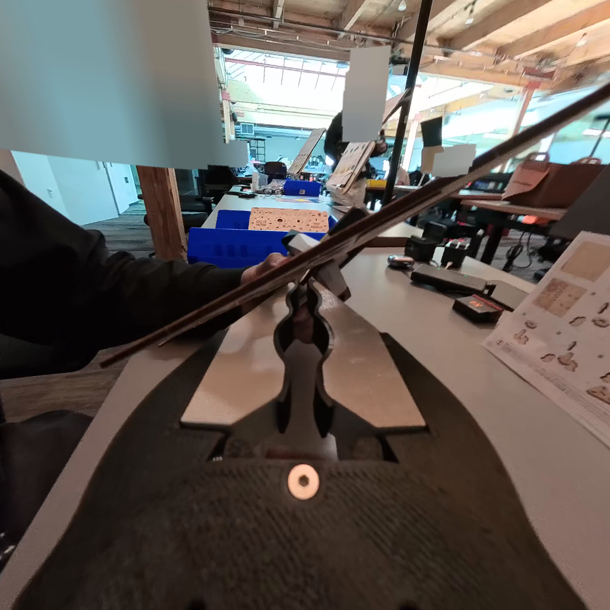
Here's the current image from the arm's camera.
For pixel 75,505 versus pixel 390,346, the deeper object is pixel 75,505.
For pixel 516,330 versus pixel 448,239, the deeper object is pixel 448,239.
For pixel 82,201 versus pixel 553,309, the deeper object is pixel 82,201.
Along the camera's viewing axis, pixel 291,406 is 24.5 cm out.
